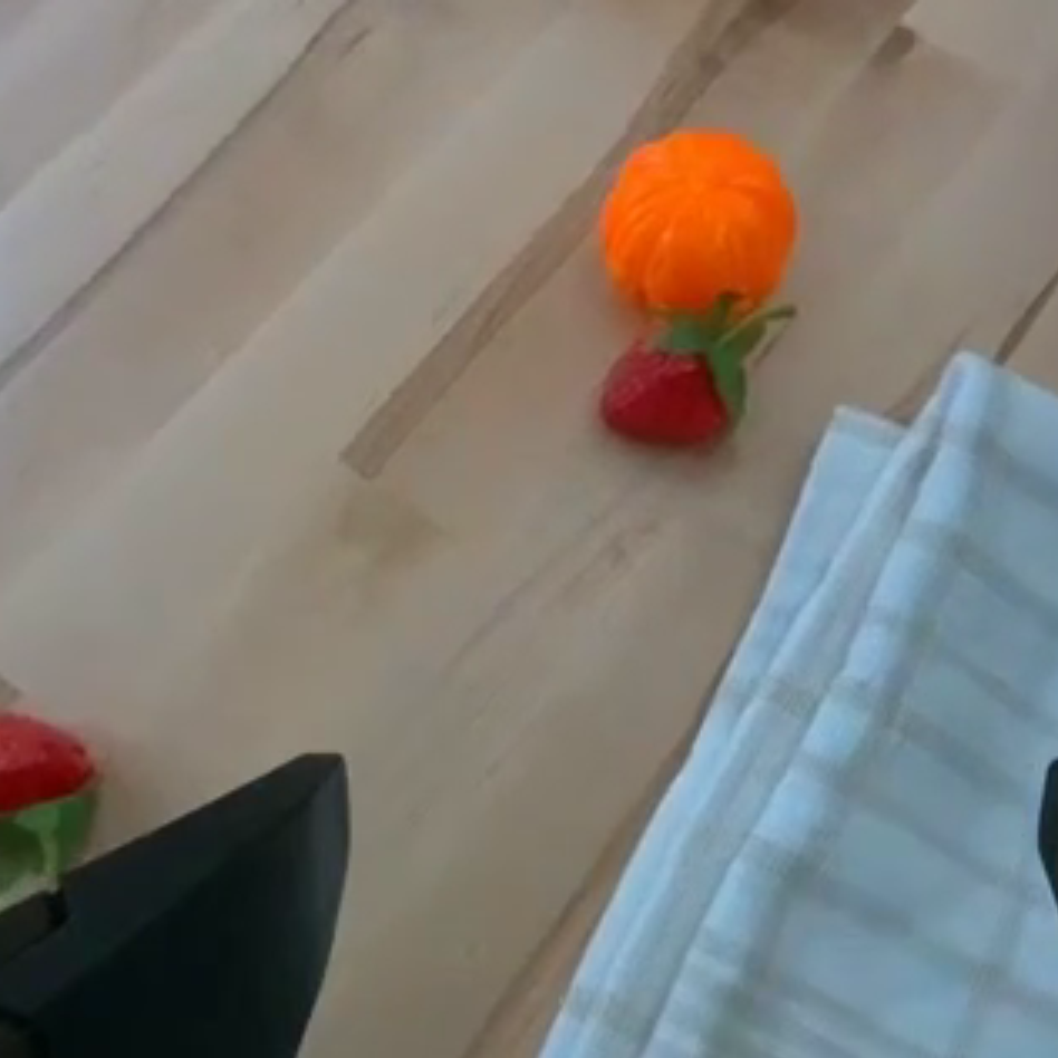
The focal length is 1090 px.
Does the orange toy @ <701, 219> measure wider than 23mm across? Write 1 for yes and 0 for no.
1

So how far away from us is the cloth in this picture?
225mm

Judging from the image, how far is the cloth @ <835, 1042> from the red strawberry @ <677, 380>?
159mm

Range to the red strawberry @ <677, 380>?
275mm

